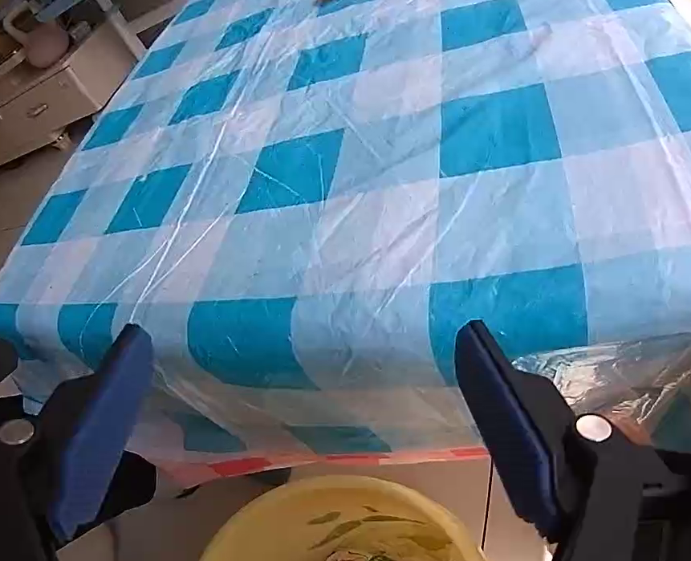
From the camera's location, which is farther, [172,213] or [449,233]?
[172,213]

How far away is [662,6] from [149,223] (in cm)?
33.6

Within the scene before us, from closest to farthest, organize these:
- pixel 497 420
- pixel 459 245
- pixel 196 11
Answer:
pixel 497 420
pixel 459 245
pixel 196 11

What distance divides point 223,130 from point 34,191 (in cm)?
159.7

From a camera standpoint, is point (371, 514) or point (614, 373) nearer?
point (614, 373)

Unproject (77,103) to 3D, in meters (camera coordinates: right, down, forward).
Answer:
(-0.893, -0.570, 1.393)

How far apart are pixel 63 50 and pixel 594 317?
1.709 m

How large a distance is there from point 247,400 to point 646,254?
19.3cm

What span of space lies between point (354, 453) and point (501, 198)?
0.638 ft

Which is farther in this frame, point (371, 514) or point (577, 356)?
point (371, 514)

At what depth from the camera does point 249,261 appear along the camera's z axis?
0.227 metres

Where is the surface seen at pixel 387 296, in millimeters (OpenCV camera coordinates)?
(16, 6, 185)

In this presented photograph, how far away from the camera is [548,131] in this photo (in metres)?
0.199

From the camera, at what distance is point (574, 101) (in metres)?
0.201

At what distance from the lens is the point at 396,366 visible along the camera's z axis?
186 millimetres

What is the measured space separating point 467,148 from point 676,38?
0.135 m

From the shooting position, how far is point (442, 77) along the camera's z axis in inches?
10.03

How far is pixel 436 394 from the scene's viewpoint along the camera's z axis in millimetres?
201

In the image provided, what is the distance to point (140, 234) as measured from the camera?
0.278 metres

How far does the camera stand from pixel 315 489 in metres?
0.332

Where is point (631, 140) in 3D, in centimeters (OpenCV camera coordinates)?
(12.0, -5.3, 17.5)

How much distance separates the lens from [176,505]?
63.6 centimetres

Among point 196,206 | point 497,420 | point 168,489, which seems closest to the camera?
point 497,420
